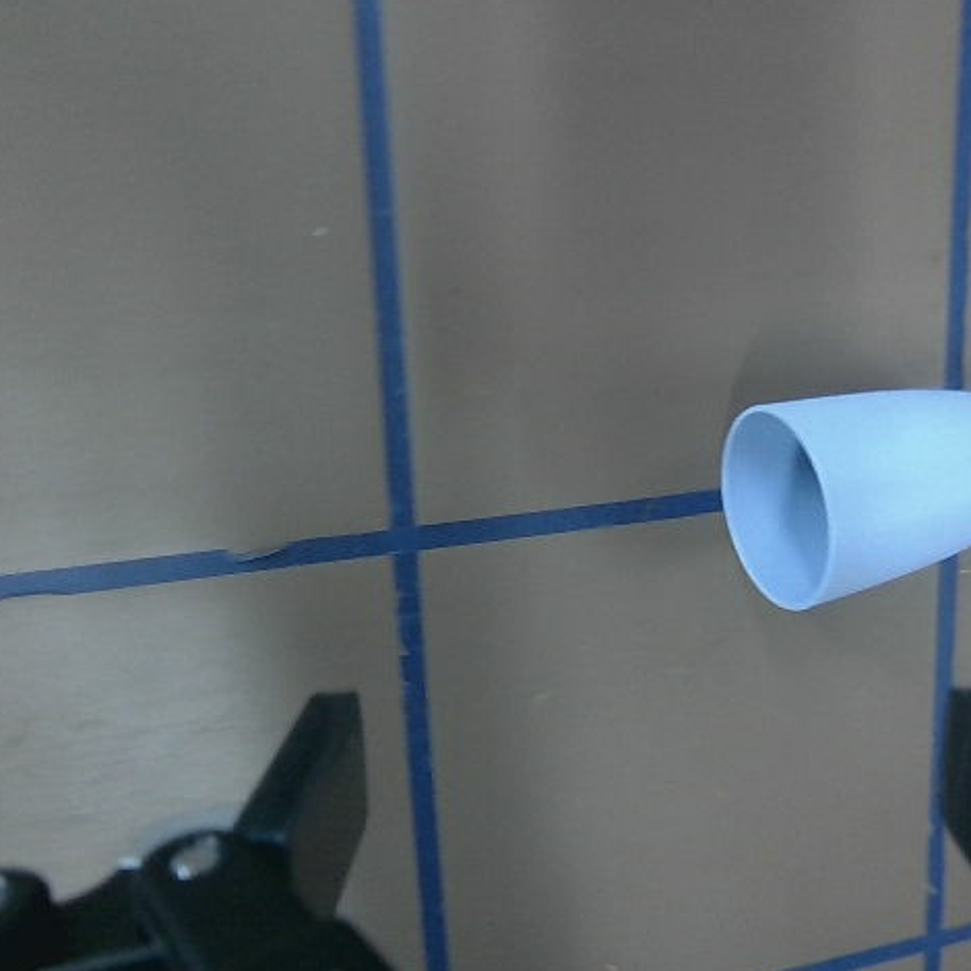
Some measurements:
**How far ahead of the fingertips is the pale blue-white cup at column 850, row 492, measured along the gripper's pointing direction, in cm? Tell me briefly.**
About 17.6 centimetres.

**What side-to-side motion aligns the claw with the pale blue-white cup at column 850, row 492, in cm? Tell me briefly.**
Maybe 7.7 centimetres to the right.

